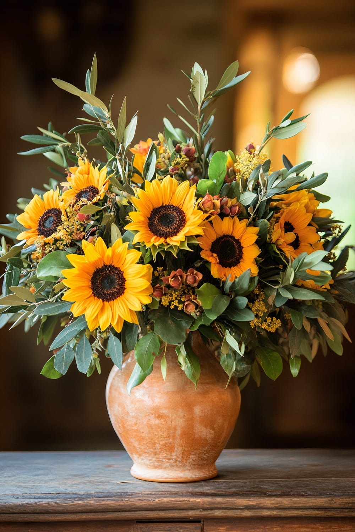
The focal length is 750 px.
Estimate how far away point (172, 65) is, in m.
1.696
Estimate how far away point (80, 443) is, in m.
1.642
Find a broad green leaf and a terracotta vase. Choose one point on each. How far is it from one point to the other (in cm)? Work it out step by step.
Broad green leaf: at (191, 365), depth ≈ 112.1 cm
Terracotta vase: at (174, 417), depth ≈ 113.9 cm
Difference in the image plane ≈ 8.5 cm
Depth difference = 113.9 − 112.1 = 1.8 cm
Distance = √(difference in the image plane² + depth difference²) = √(8.5² + 1.8²) = 8.7 cm
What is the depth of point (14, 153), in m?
1.681
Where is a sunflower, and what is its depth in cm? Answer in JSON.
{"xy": [107, 284], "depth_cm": 106.9}
